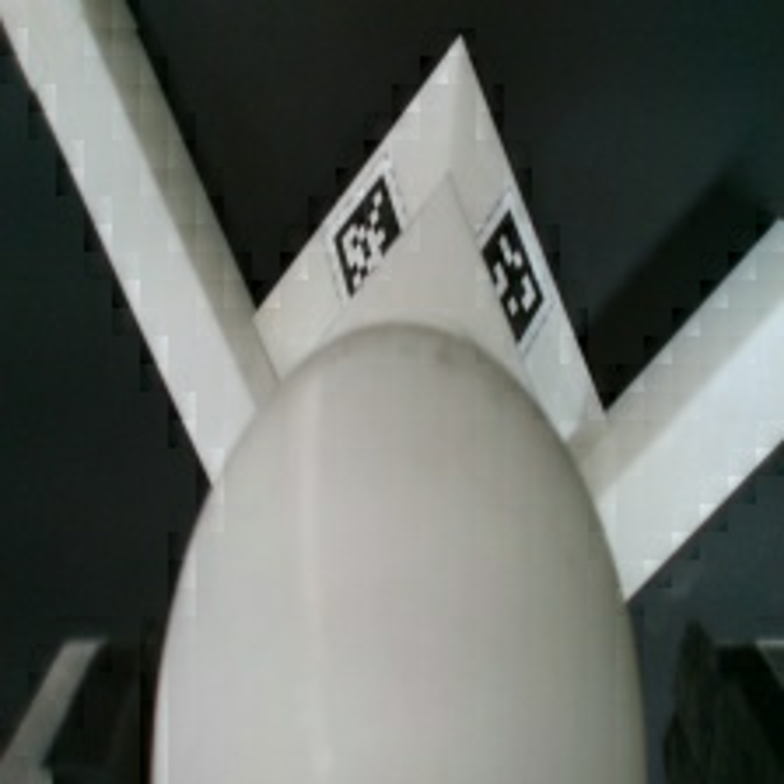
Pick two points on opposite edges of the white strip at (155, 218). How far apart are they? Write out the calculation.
Actual size ≈ 3.3 cm
Endpoints: (104, 241), (206, 196)
Size in pixels = sqrt((206 - 104)^2 + (241 - 196)^2) = 111 px
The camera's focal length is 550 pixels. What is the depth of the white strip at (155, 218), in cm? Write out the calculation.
Depth = focal length * actual size / size in pixels = 550 * 3.3 / 111 = 16.4 cm
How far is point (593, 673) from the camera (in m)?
0.06
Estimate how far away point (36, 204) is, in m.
0.20
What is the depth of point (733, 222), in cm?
18.0
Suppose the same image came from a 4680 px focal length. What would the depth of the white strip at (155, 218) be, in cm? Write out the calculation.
Depth = focal length * actual size / size in pixels = 4680 * 3.3 / 111 = 139.1 cm
